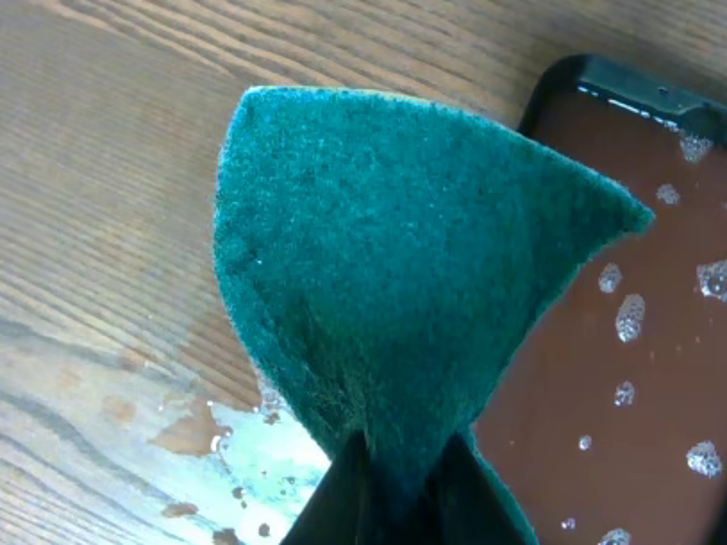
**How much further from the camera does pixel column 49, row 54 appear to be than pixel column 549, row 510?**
around 6 centimetres

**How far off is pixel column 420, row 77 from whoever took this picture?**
around 34 centimetres

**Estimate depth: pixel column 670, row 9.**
around 31 centimetres

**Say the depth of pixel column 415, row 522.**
around 8 centimetres

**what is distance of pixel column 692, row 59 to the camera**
around 31 centimetres

